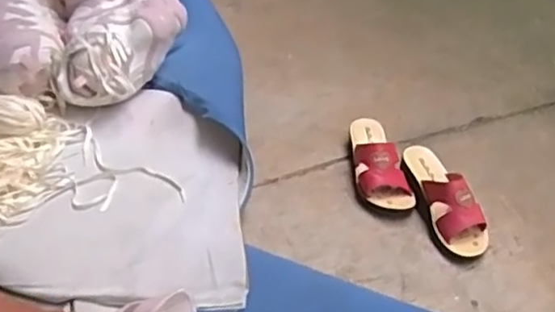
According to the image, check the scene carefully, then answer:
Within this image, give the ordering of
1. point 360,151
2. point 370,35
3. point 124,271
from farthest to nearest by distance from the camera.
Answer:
point 370,35
point 360,151
point 124,271

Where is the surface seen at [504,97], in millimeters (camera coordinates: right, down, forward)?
(463, -119, 1286)

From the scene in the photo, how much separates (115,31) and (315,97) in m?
0.388

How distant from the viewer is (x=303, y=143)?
118.0cm

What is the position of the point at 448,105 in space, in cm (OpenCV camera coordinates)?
(34.0, -10.1, 125.6)

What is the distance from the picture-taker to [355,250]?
0.982 metres

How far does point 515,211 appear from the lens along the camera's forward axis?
1052mm

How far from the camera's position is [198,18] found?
1.321 meters

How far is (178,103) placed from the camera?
1.152 m

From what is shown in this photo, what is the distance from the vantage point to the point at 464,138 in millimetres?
1187

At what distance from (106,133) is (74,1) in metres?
0.313

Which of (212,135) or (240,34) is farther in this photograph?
(240,34)

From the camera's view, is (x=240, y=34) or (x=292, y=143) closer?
(x=292, y=143)

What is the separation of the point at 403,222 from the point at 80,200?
513mm

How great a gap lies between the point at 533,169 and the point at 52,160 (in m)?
0.841

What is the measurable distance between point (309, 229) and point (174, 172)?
0.238 m

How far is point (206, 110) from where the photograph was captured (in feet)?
3.586

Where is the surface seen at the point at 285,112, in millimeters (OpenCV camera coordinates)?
(16, -83, 1224)

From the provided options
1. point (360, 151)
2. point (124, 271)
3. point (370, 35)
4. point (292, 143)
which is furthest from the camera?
point (370, 35)

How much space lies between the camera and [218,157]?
3.498 feet

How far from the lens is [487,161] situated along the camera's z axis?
113.6 cm

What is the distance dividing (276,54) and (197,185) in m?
0.509

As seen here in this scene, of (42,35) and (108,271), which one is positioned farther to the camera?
(42,35)
